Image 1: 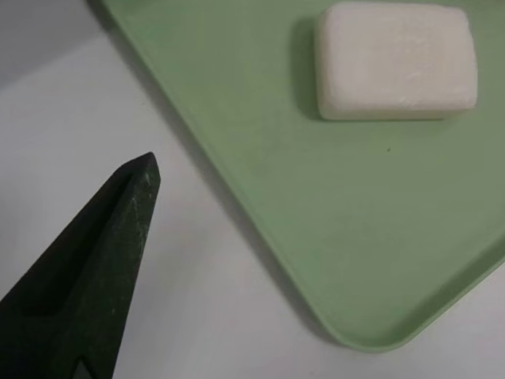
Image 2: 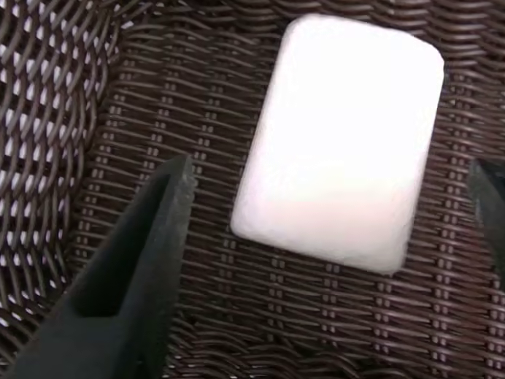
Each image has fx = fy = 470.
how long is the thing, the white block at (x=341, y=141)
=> roughly 9.2 centimeters
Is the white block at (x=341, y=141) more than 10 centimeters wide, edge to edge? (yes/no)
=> no
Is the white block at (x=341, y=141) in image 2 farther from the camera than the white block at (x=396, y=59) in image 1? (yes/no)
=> no
